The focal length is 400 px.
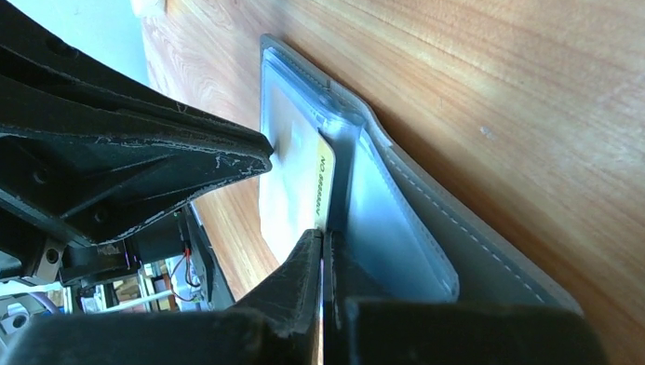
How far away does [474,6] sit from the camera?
85 millimetres

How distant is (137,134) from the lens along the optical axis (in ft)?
0.444

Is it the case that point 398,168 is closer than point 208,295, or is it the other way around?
point 398,168

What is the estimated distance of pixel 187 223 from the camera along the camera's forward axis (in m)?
0.479

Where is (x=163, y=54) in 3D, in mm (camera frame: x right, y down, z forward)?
(-179, -144, 449)

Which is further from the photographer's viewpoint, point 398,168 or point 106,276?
point 106,276

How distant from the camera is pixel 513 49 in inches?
3.13

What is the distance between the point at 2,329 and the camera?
0.832 m

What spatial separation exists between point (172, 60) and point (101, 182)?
11.75 inches

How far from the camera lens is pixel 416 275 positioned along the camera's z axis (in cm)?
10.0

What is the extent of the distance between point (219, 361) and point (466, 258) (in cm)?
7.1

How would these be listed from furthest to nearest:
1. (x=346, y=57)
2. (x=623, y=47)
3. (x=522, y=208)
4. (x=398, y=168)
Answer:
(x=346, y=57), (x=398, y=168), (x=522, y=208), (x=623, y=47)

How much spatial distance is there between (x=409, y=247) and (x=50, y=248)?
142 mm

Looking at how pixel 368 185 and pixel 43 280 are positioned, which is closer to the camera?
pixel 368 185

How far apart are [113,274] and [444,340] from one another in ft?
1.551

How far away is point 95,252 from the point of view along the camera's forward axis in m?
0.424

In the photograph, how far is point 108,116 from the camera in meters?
0.132

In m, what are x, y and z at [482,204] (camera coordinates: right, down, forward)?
(0.038, 0.005, 0.094)

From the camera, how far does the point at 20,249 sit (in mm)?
149

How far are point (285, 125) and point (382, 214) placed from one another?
0.063 meters

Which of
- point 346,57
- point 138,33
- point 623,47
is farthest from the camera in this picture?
point 138,33

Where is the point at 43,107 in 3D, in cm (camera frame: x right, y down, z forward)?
(-8.6, -2.3, 12.2)

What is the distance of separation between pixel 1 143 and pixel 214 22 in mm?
157
